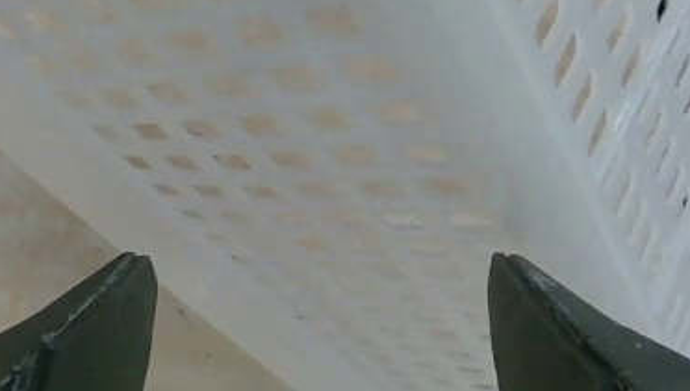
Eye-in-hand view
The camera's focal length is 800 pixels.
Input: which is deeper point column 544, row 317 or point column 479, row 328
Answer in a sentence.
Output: My answer is point column 479, row 328.
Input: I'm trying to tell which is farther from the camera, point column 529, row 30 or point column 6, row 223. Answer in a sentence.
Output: Point column 6, row 223 is more distant.
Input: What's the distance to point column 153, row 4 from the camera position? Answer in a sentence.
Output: The camera is 14.4 cm from point column 153, row 4.
